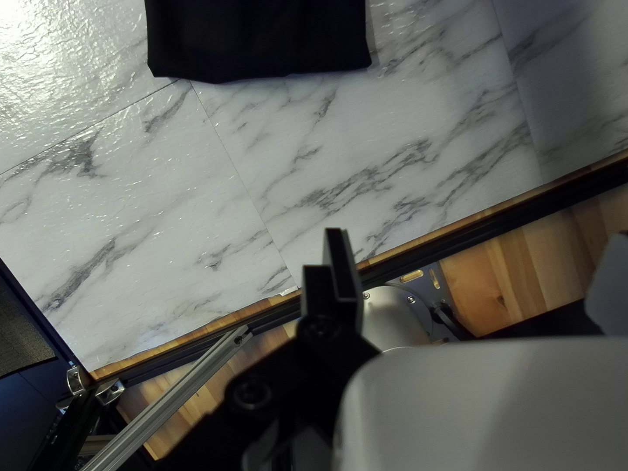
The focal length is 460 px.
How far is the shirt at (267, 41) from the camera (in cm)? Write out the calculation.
Actual span ≈ 21.3 cm
Edges: (148, 41), (366, 41)
Span in pixels = 366 - 148 = 218 px
Distance from the camera = focal length × actual span / span in pixels = 460 × 21.3 / 218 = 44.9 cm
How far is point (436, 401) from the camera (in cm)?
7.0
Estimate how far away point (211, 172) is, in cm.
51.6
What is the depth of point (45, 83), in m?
0.482
